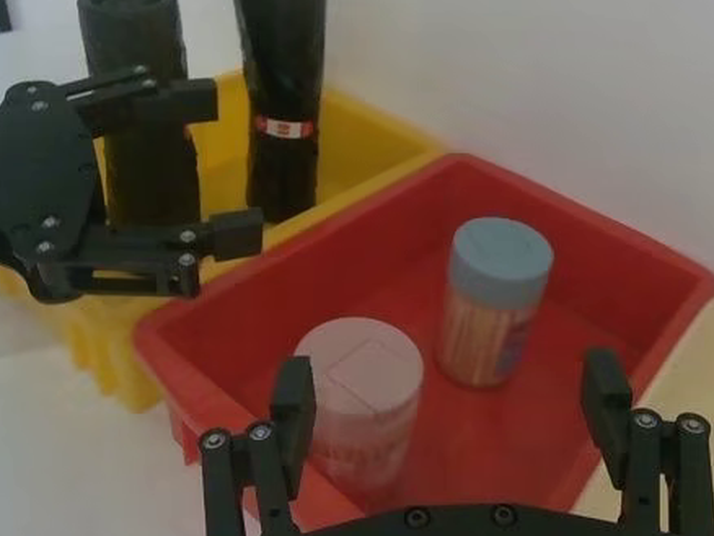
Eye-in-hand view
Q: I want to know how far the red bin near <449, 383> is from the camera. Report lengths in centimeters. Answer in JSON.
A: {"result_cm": 34}
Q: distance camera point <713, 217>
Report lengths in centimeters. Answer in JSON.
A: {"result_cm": 32}
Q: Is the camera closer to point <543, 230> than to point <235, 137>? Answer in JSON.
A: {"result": true}
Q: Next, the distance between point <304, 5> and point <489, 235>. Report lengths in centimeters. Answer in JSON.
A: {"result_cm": 16}
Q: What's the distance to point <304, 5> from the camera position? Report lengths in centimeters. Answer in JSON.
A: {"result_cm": 34}
